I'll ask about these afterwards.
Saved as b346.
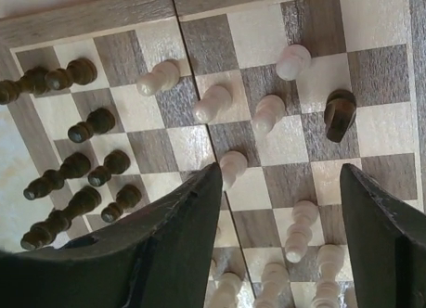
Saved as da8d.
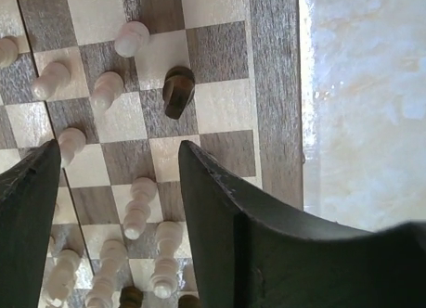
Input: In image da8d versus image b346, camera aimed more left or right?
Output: Right.
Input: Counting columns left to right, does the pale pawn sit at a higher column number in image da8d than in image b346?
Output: No.
